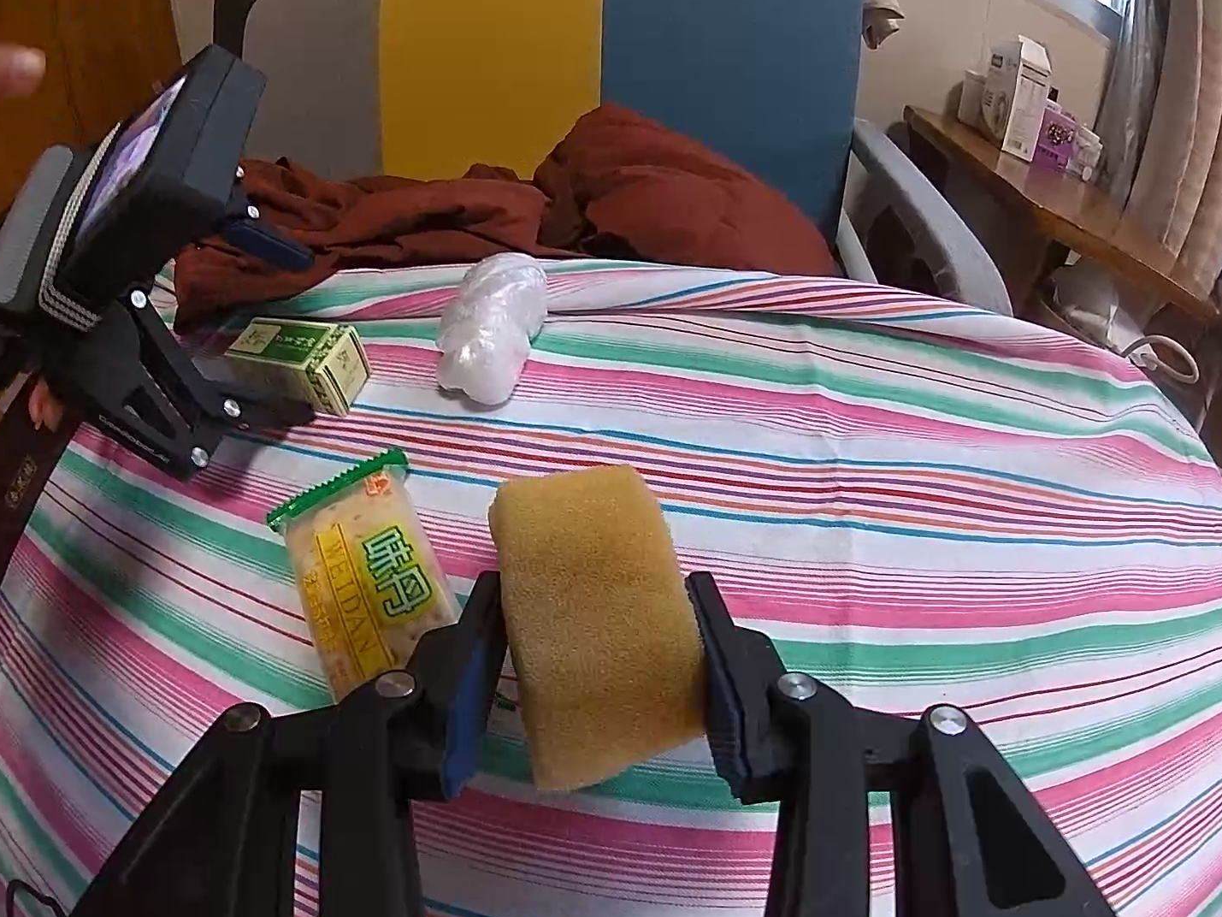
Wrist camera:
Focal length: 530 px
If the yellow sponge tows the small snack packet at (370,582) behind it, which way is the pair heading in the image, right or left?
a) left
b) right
b) right
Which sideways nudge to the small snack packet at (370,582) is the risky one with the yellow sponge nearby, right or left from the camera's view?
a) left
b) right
b) right
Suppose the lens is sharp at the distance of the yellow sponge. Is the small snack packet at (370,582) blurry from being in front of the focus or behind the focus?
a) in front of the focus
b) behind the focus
b) behind the focus
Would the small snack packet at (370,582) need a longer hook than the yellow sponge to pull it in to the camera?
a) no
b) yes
b) yes
